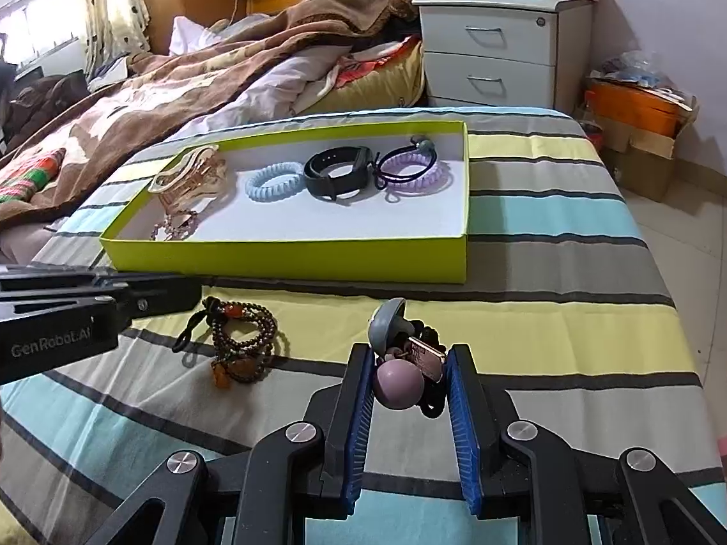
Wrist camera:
**Question:** Left or right: which way does the beads travel to reach the charm in this shot?
**Answer:** right

**Question:** When the charm is moved over to the beads, does it end up farther from the camera or closer to it?
**Answer:** farther

**Question:** Is the charm too wide to fit between the fingers when they open to 4.2 cm?
**Answer:** no

**Question:** Tell me whether the tray @ (295,253) needs to go down or up in the image to reach the charm.
**Answer:** down

**Question:** The charm is where the tray @ (295,253) needs to go. Does it have to move closer to the camera or farther from the camera?
**Answer:** closer

